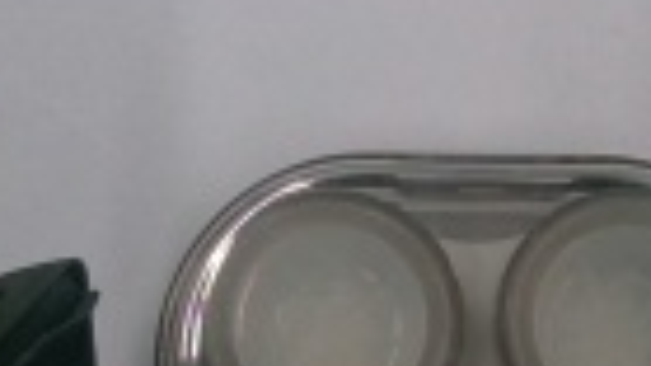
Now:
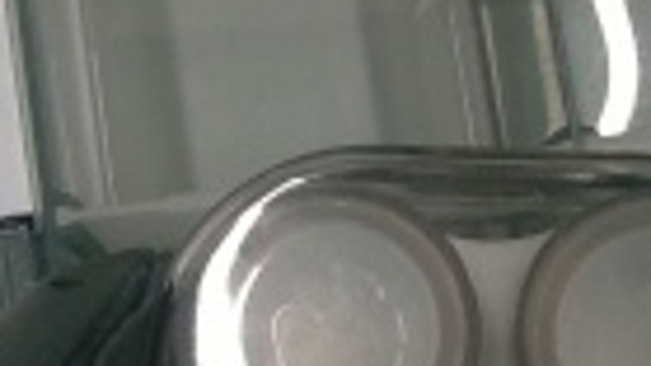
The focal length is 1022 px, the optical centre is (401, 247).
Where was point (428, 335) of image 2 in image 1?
moved
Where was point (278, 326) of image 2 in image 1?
moved
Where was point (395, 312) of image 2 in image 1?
moved
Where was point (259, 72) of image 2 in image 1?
out of view
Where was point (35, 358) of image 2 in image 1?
on the gripper
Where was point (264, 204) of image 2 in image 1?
moved
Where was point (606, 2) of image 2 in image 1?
out of view
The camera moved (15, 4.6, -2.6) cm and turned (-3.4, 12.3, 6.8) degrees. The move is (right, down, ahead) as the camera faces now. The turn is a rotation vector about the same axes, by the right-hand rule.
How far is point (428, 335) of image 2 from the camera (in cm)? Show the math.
Same point in image 1: it moved, so can't triangulate
Depth ≈ 8.0 cm
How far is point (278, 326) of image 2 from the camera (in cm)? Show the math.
Same point in image 1: it moved, so can't triangulate
Depth ≈ 7.9 cm
